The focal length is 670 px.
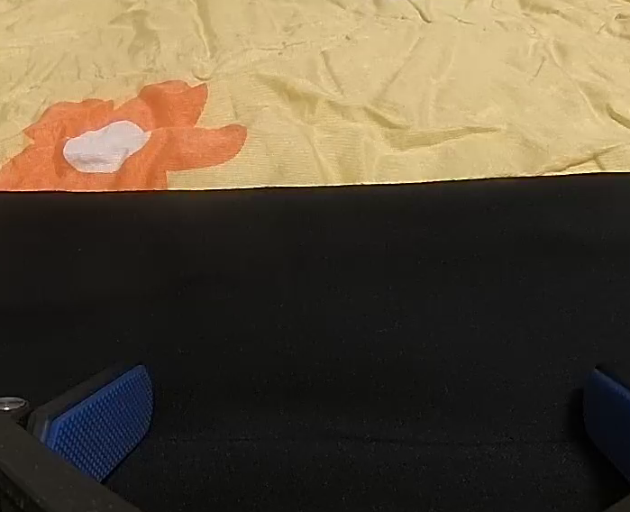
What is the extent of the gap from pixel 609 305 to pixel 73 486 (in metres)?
0.13

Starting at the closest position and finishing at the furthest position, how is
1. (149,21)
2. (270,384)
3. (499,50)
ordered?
(270,384) → (499,50) → (149,21)

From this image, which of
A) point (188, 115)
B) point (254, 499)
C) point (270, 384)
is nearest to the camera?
point (254, 499)

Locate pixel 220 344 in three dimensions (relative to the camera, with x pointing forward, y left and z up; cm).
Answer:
(15.5, 2.2, -2.0)

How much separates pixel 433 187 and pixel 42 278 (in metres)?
0.11

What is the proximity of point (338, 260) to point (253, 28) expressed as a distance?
0.18 metres

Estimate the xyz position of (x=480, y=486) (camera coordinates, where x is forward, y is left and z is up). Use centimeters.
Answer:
(12.2, -3.1, -4.4)

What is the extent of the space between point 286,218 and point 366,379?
5.7 centimetres

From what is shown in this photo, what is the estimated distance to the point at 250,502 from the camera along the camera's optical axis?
0.12 meters

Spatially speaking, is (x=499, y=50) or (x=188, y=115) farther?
(x=499, y=50)

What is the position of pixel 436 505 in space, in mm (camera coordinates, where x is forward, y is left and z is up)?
(119, -22, -47)

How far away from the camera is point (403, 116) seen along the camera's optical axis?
0.787ft

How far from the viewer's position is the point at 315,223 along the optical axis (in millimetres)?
182

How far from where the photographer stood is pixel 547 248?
172mm

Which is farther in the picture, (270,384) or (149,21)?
(149,21)

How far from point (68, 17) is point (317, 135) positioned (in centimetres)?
20.4

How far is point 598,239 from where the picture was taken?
17.3 cm

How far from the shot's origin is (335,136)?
9.12 inches

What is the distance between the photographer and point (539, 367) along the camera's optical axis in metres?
0.14

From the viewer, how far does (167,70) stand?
28.1 centimetres

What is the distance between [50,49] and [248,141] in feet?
0.50

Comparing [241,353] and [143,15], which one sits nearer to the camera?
[241,353]

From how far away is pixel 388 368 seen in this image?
0.15 metres
